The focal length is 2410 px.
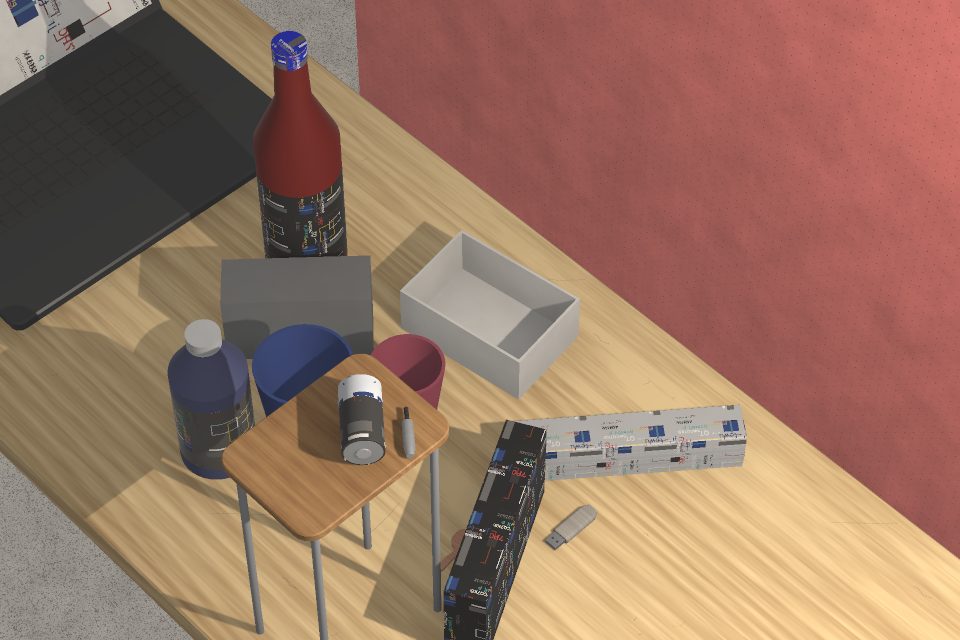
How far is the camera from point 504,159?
2.78m

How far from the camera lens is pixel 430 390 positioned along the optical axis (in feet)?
6.78

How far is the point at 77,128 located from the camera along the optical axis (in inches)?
92.23

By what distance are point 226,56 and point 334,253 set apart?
1.108ft

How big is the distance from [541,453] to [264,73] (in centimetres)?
59.1

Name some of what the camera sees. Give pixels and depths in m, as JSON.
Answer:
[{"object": "box", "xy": [496, 534], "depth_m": 1.953}]

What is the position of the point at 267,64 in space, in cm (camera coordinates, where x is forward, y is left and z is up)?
(241.6, 21.3, 25.6)

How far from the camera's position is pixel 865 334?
2434mm

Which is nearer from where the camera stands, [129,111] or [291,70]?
[291,70]

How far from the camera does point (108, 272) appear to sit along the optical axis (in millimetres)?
2241

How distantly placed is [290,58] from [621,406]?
0.43 m

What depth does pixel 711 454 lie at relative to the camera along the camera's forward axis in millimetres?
2091

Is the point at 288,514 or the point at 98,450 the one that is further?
the point at 98,450

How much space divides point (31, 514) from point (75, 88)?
2.575 ft

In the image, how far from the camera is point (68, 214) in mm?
2275

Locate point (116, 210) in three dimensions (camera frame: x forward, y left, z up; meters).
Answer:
(2.278, 0.344, 0.104)

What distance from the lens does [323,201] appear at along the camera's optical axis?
6.955 feet

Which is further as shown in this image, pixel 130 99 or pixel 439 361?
pixel 130 99
